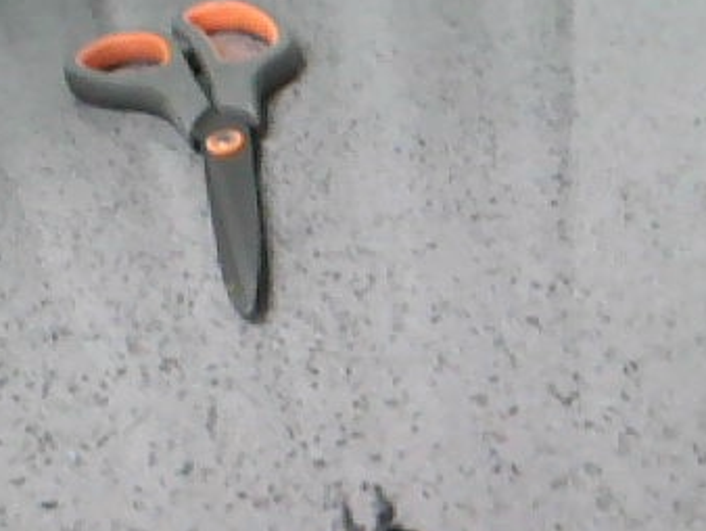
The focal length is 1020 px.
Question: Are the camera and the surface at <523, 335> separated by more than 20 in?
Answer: no

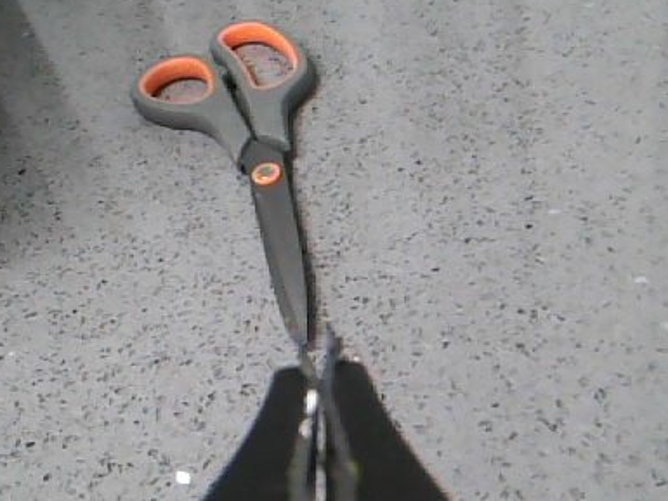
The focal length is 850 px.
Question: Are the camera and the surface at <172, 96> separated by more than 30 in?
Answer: no

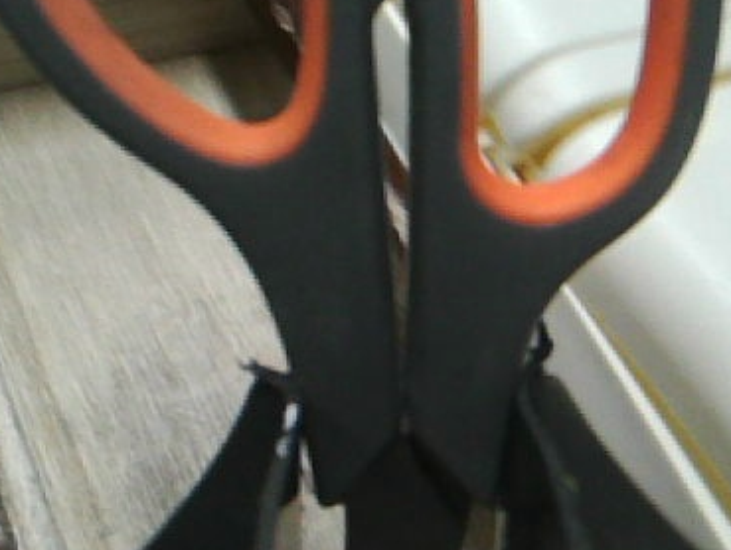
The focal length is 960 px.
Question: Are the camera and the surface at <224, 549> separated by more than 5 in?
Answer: no

